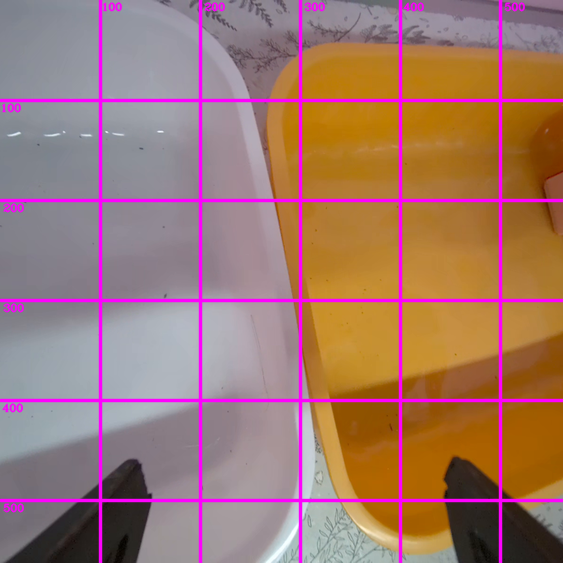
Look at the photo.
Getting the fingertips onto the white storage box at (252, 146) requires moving 0.024 metres left, 0.077 metres up and 0.098 metres forward.
